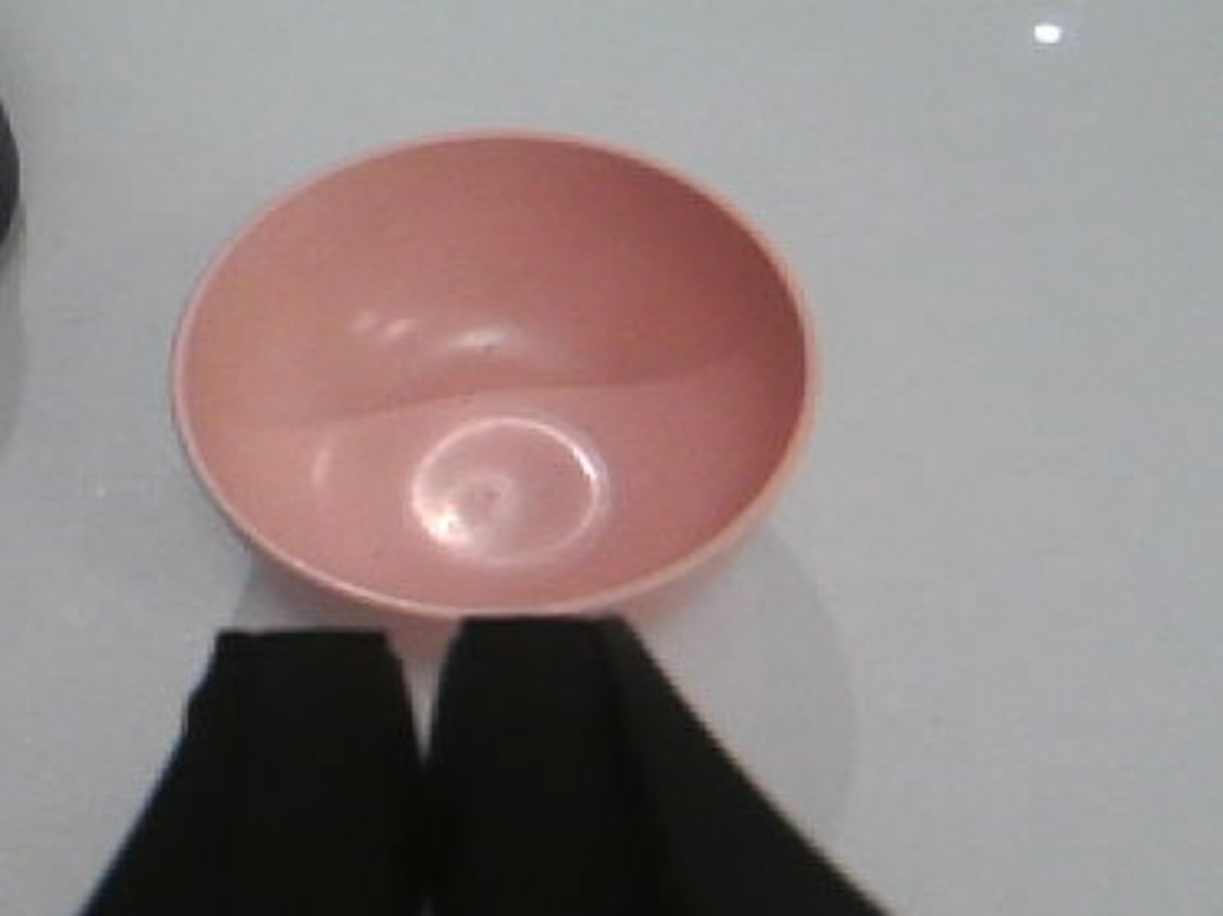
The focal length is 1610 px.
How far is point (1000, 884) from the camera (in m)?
0.319
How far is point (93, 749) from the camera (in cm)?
35.5
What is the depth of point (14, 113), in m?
0.509
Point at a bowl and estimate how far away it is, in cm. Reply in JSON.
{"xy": [496, 373], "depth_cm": 40.5}
